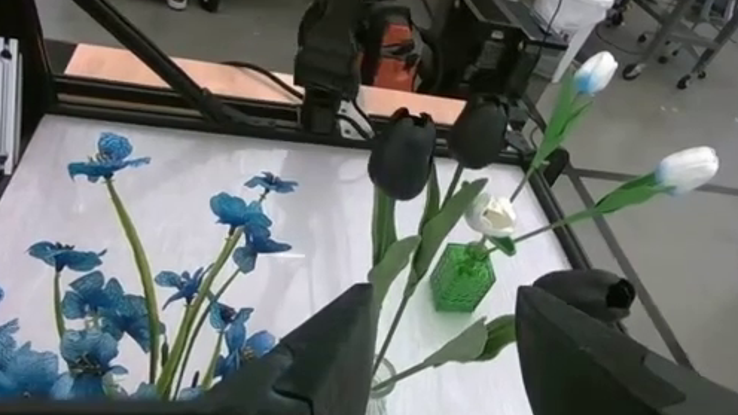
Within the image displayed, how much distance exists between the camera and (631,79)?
134.93 inches

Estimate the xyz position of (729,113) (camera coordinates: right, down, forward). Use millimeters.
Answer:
(2737, -714, 3440)

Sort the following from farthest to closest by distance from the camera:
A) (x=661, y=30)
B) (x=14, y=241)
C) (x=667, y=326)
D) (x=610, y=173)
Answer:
(x=661, y=30) → (x=610, y=173) → (x=667, y=326) → (x=14, y=241)

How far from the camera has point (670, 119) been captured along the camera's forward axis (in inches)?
123.51

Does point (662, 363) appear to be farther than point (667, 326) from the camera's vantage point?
No

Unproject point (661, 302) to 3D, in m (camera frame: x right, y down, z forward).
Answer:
(1.224, 0.398, 1.909)

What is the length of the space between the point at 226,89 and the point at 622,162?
2.465m

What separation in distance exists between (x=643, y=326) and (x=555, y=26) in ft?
5.873

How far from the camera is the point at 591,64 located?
0.481 meters

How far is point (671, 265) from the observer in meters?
2.089

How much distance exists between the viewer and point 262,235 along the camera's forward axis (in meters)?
0.272

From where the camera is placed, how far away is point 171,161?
0.642 metres

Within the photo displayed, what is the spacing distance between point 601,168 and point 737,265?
794 mm

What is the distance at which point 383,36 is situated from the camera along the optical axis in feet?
6.025

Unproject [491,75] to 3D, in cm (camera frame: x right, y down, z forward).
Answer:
(60.0, -64.5, 231.4)

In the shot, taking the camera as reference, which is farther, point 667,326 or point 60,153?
point 667,326

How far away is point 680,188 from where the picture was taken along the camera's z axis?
36.6cm

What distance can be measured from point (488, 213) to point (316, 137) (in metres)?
0.472

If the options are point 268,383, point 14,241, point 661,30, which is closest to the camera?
point 268,383

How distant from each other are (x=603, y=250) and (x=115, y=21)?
6.636ft

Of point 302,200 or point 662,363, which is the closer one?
point 662,363

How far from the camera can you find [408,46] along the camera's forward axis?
1.901m

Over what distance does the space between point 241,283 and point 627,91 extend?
347.5cm
